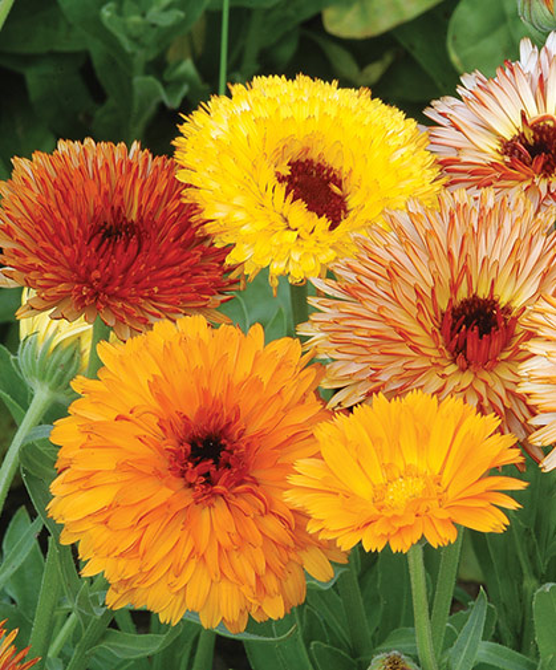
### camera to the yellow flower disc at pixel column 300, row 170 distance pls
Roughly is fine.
Somewhere near 0.41 metres.

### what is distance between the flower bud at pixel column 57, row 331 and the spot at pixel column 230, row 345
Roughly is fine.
Straight line: 0.07 metres.

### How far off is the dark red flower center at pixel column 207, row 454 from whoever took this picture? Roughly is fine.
Looks like 0.36 metres.

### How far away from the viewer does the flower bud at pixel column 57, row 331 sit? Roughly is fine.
Looks like 0.42 metres.

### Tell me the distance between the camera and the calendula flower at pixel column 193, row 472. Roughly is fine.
Somewhere near 0.36 metres.

